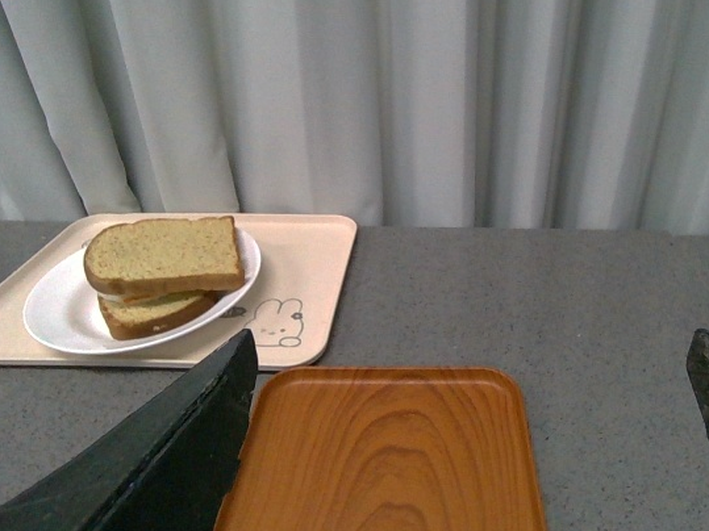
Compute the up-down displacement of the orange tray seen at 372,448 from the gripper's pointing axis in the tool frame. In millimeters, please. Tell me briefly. The orange tray seen at 372,448 is 279mm down.
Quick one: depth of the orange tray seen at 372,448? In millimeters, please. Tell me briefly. Looks like 400mm.
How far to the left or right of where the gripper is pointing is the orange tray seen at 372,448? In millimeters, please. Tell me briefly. Just about 44mm to the left.
